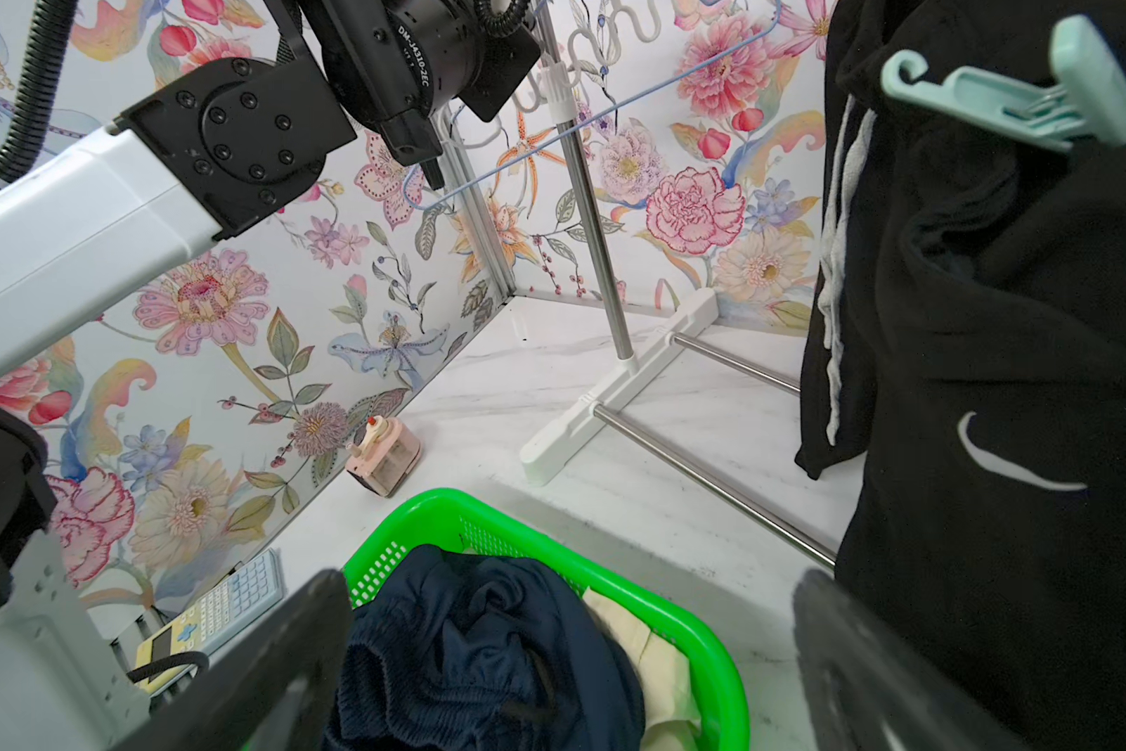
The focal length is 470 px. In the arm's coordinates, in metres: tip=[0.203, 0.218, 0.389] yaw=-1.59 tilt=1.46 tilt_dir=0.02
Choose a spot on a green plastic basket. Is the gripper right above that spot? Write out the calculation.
Green plastic basket: pixel (719, 693)
Spot straight below the gripper: below the picture
Error right in the picture ~ 0.019 m
Error up in the picture ~ 0.086 m
Picture right, in the arm's axes = (cos(yaw), sin(yaw)) = (cos(-1.59), sin(-1.59)) = (-0.019, -1.000)
Picture up, in the arm's axes = (-sin(yaw), cos(yaw)) = (1.000, -0.019)
Move = error right * picture right + error up * picture up = 0.019 * (-0.019, -1.000) + 0.086 * (1.000, -0.019) = (0.086, -0.021) m
Goal = tip + move = (0.203, 0.218) + (0.086, -0.021) = (0.289, 0.197) m
Distance to move = sqrt(0.086**2 + (-0.021)**2) = 0.089 m
Lined up (within 0.02 m)? 0.089 >= 0.02, so no
